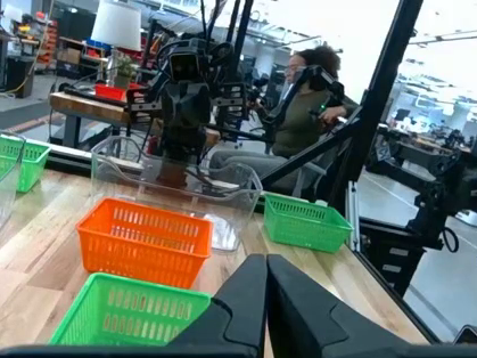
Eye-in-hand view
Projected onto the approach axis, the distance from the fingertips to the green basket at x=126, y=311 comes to 19.2 centimeters.
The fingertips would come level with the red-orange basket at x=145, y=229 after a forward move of 37.9 centimeters.
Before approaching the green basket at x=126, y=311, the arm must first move 11.3 centimeters left and 15.2 centimeters down.
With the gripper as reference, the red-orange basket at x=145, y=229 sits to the left.
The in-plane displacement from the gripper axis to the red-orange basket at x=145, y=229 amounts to 14.0 centimeters left and 15.0 centimeters down.
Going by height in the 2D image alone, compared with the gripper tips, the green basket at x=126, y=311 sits lower.
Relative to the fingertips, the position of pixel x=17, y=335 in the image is lower.
